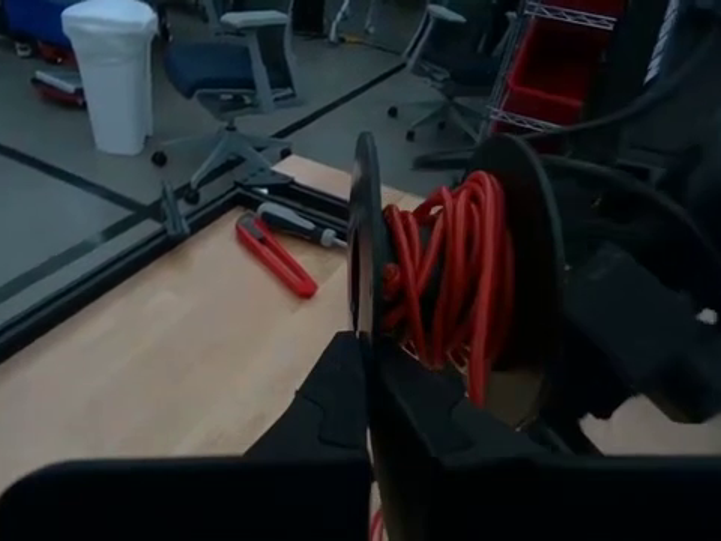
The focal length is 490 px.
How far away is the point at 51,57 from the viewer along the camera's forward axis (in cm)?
298.9

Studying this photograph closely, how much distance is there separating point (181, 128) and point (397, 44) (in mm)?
2962

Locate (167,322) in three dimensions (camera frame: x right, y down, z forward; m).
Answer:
(-0.181, 0.049, 0.443)

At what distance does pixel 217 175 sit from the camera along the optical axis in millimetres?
2217

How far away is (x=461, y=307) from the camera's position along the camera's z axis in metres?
0.115

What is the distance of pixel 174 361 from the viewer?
1.344ft

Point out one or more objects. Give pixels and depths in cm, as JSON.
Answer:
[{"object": "coil", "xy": [443, 278], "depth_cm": 11.5}]

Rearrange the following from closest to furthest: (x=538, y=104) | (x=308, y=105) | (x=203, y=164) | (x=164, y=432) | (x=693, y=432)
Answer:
(x=164, y=432)
(x=693, y=432)
(x=538, y=104)
(x=203, y=164)
(x=308, y=105)

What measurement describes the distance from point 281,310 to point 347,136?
2.565 m

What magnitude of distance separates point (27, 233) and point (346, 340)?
205.5cm

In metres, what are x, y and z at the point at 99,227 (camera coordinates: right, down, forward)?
(-1.024, -0.168, 1.835)

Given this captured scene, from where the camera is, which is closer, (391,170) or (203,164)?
(203,164)

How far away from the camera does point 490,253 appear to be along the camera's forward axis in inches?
4.43

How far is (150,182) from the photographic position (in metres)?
2.154

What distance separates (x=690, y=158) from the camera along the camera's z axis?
20.4 cm

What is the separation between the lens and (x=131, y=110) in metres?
2.239

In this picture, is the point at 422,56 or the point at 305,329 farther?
the point at 422,56

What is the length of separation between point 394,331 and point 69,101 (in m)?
3.190
